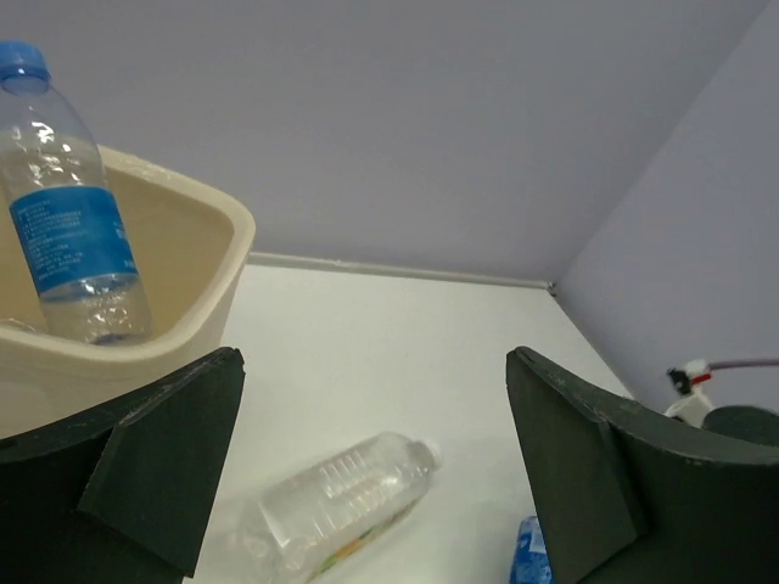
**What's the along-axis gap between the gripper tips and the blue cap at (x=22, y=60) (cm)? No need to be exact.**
about 25 centimeters

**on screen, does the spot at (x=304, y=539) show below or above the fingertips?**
below

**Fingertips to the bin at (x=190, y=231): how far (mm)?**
about 317 millimeters

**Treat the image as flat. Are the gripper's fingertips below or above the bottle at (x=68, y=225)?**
below

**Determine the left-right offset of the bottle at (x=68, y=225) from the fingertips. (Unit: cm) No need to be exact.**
left: 20 centimeters

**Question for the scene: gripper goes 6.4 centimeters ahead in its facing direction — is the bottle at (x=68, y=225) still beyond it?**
yes

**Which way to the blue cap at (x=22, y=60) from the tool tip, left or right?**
left

